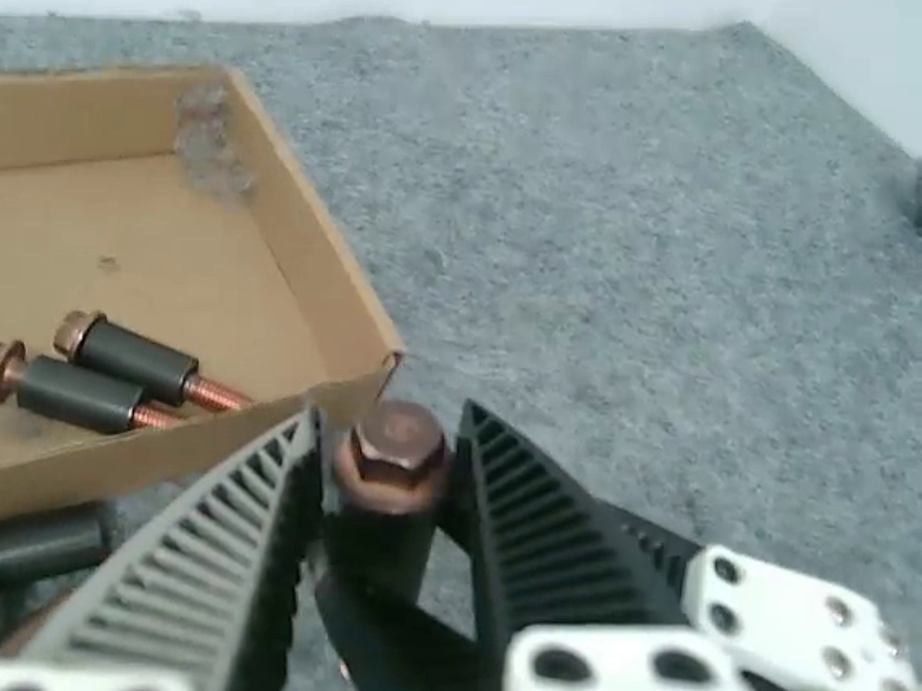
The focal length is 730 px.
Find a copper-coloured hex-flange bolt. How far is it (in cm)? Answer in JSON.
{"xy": [94, 343], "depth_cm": 22.6}
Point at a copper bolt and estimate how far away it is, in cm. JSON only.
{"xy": [393, 462], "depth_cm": 10.4}
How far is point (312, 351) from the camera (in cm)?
26.7
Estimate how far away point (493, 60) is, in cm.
46.2
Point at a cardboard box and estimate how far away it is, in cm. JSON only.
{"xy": [44, 201], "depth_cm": 28.1}
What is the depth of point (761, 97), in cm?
52.6
